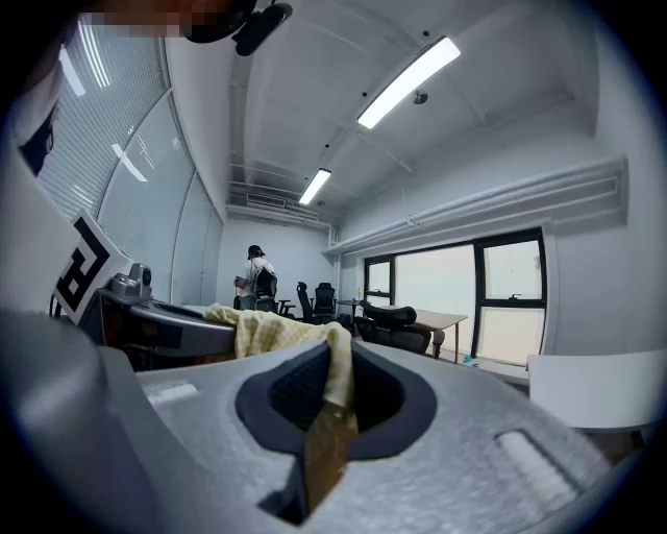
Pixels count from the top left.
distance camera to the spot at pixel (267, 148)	2.624 metres
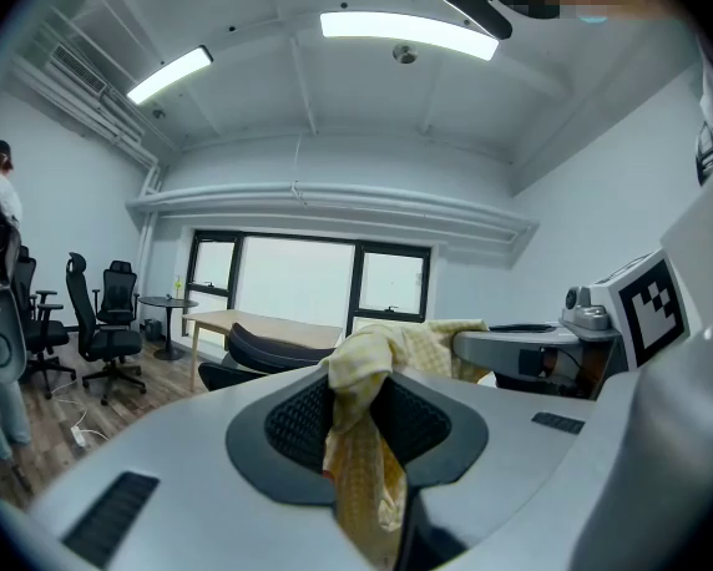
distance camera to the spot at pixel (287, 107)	1.869 metres
